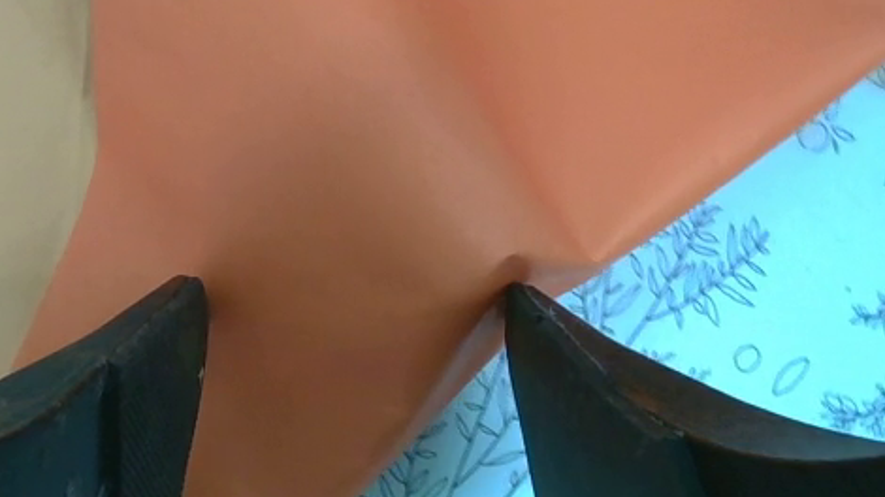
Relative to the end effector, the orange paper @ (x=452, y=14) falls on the right.
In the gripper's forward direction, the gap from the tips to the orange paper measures 0.052 meters.
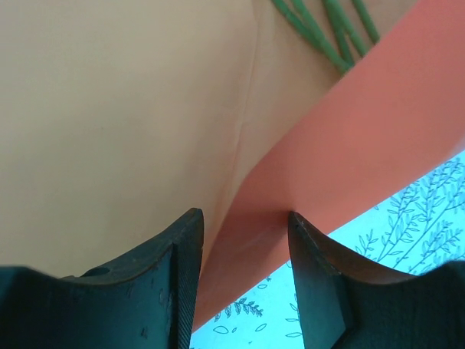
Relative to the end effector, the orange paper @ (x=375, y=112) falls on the right.
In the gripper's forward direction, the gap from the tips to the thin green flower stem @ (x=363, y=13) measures 0.109 meters.
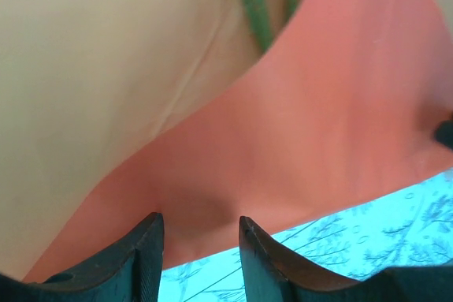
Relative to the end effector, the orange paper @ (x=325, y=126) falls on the right.
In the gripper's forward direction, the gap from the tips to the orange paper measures 0.071 meters.
